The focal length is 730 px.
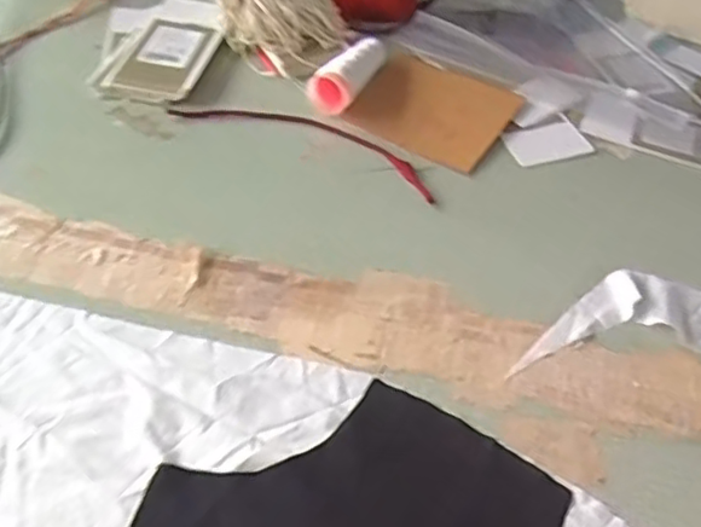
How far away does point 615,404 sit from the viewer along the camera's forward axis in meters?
0.522

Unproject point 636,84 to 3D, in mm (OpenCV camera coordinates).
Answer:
(300, -189, 765)

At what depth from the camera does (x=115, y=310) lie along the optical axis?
1.786 ft

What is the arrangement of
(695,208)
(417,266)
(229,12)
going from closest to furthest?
(417,266) → (695,208) → (229,12)

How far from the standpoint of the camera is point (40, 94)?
27.16 inches

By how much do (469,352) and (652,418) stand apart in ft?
0.444

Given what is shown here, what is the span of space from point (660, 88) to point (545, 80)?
4.79 inches

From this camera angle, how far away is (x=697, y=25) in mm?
805

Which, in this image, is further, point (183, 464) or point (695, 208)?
point (695, 208)

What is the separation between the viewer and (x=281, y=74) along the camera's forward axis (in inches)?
29.14

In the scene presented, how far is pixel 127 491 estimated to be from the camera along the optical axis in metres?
0.454

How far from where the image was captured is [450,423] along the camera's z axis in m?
0.502

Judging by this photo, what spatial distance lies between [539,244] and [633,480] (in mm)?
219

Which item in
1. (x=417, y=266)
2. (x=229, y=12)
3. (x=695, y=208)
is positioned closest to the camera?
(x=417, y=266)

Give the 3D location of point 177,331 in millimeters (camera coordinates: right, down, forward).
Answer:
(-127, 50, 534)

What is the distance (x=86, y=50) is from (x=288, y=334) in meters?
0.402

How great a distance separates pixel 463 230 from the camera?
63.0cm

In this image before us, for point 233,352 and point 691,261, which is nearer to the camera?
point 233,352

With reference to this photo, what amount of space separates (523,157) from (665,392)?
0.845ft

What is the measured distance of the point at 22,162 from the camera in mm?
647

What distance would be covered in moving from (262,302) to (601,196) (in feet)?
1.072

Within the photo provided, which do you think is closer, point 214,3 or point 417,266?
point 417,266

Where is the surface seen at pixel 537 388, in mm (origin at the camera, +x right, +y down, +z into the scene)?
(135, 90, 525)
